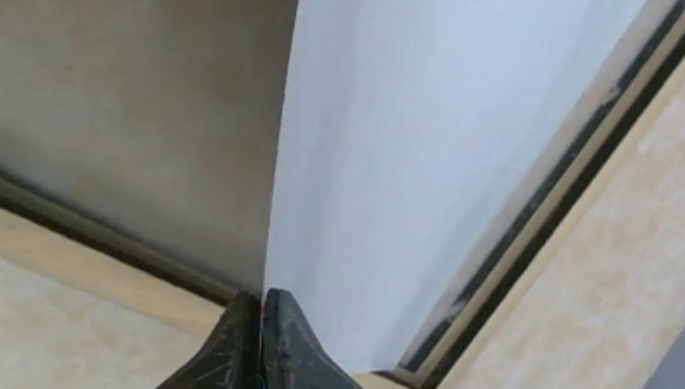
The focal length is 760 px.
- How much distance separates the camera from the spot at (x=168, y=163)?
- 27.3 cm
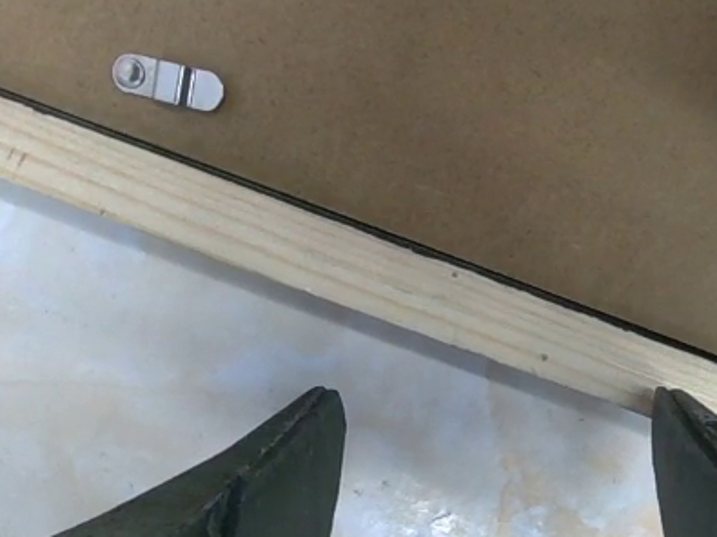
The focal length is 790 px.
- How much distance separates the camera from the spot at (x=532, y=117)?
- 15.1 cm
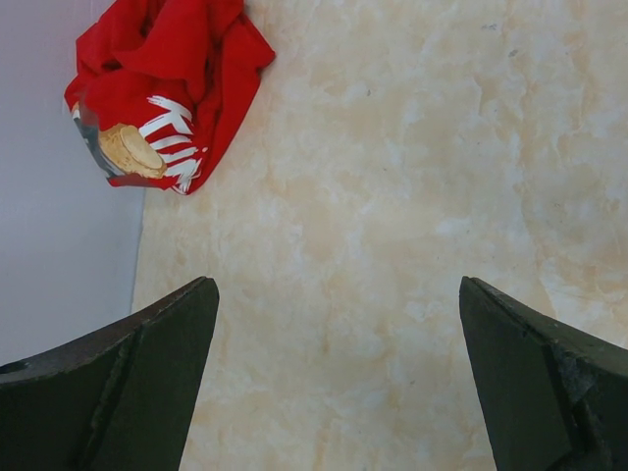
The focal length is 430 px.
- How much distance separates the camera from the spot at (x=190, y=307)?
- 12.4 cm
